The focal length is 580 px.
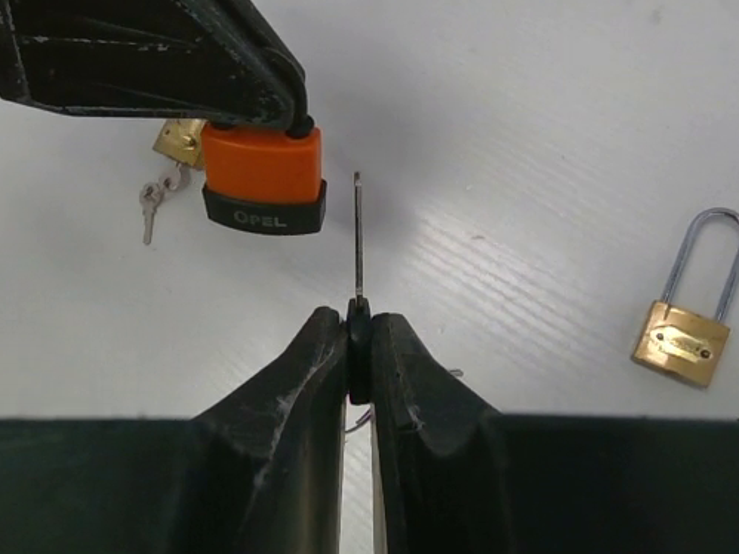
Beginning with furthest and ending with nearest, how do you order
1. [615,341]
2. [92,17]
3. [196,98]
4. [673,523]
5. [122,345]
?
[122,345], [615,341], [196,98], [92,17], [673,523]

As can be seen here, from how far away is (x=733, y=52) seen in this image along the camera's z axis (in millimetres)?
254

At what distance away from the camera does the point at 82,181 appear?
33.8cm

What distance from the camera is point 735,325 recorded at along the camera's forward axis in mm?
238

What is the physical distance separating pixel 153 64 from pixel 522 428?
170mm

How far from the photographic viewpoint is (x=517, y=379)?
0.258 metres

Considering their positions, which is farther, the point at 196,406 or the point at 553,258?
the point at 196,406

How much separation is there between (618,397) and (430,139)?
14.5 centimetres

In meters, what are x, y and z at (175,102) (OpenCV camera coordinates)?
(-0.061, -0.055, 0.181)

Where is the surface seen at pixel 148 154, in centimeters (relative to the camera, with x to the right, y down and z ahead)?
(-12.6, -7.0, 32.8)

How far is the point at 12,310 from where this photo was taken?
338mm

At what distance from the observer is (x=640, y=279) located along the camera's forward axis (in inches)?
9.85

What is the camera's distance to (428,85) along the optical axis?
289mm

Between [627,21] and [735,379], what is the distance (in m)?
0.168

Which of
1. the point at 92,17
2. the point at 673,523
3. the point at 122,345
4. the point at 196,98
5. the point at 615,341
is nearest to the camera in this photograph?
the point at 673,523

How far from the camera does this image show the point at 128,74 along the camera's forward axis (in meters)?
0.170

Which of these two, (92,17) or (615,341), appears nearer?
(92,17)

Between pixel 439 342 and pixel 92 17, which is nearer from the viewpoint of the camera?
pixel 92 17

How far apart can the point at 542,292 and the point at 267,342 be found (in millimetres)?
135

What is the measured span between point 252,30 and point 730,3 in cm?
22.2

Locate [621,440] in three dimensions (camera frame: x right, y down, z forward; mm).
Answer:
(14, 9, 33)

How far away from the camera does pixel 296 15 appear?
316 mm

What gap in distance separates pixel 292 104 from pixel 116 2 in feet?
0.194
